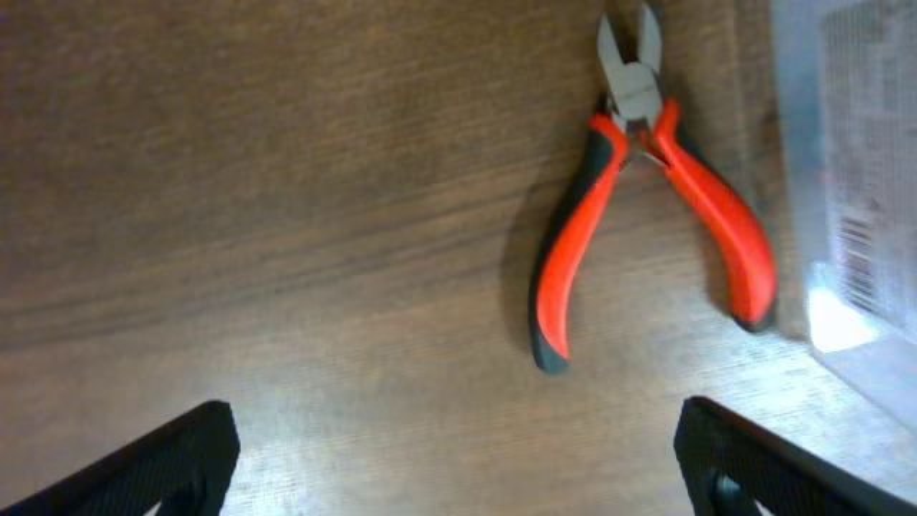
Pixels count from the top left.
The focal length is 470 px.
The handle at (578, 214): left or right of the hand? right
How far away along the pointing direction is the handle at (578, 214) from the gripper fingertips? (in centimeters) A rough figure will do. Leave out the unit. 6
